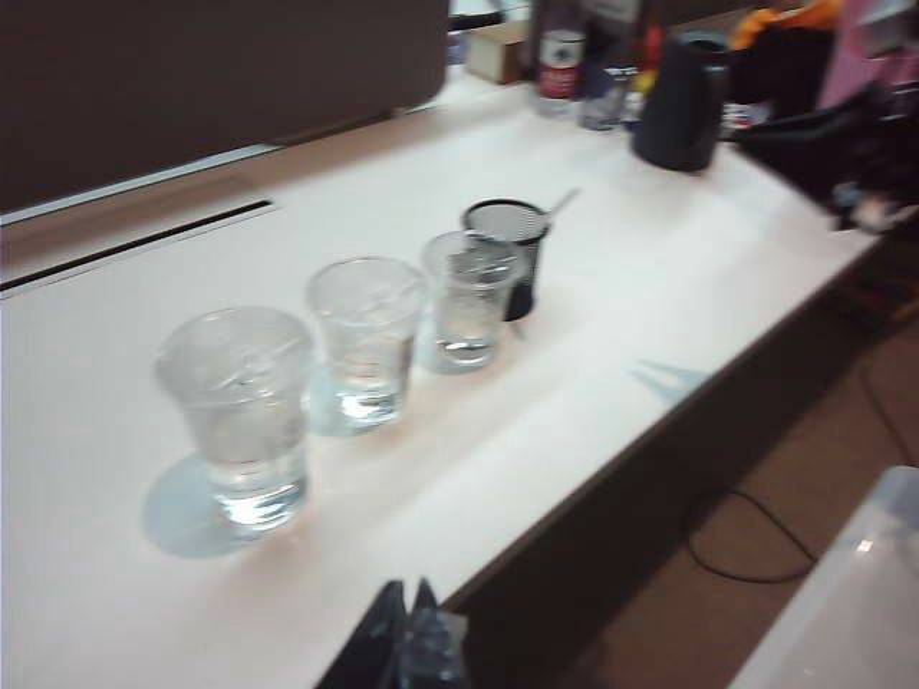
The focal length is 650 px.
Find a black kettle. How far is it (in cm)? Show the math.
Position in the image: (681, 118)
Edge pixels: (654, 88), (721, 111)
Span in the image = √((721 − 654)² + (111 − 88)²) = 71 px
Actual span ≈ 10.2 cm
Distance from the camera = focal length × actual span ÷ span in the image = 650 × 10.2 ÷ 71 = 93.4 cm
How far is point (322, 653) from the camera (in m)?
0.419
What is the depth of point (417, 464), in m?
0.540
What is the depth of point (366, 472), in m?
0.530
